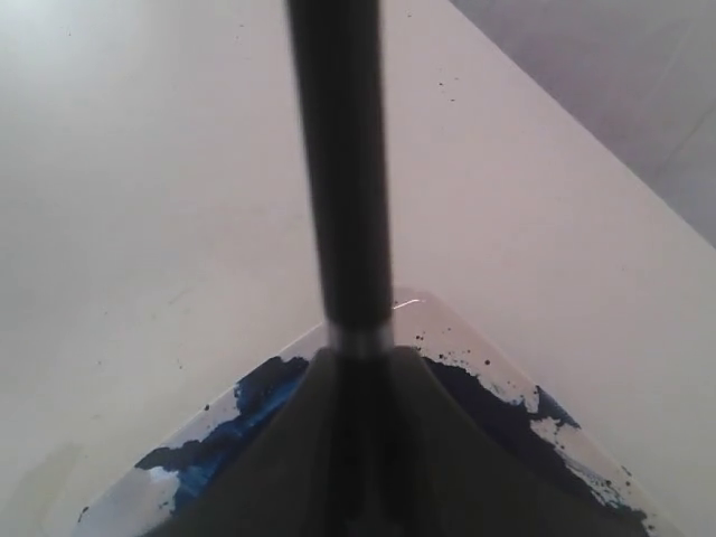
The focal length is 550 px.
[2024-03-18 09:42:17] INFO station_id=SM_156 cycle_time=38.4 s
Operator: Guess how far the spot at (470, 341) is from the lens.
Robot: About 0.335 metres
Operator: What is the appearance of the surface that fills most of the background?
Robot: It is a pale, smooth, whitish surface with a slight pinkish tint and a few small dark specks.
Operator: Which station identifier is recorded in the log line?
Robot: SM_156
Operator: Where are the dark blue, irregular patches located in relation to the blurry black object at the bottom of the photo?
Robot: On both sides of it, partly hidden behind it
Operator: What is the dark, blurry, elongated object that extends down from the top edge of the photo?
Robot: It appears to be a dark rod or shaft, probably part of the gripper or tool, although it is too blurred to identify with certainty.
